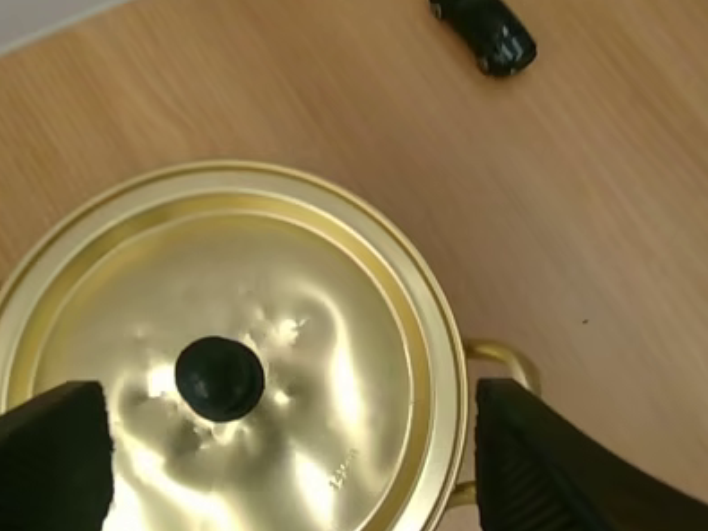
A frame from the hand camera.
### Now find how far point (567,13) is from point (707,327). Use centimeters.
Around 18.6 centimeters.

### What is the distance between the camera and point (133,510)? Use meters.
Estimated at 0.234 meters.

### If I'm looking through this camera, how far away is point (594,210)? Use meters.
About 0.350 meters from the camera.

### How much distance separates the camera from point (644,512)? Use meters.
I'd estimate 0.073 meters.

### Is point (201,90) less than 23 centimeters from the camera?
no

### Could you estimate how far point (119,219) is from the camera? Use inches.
The depth is 10.3 inches.

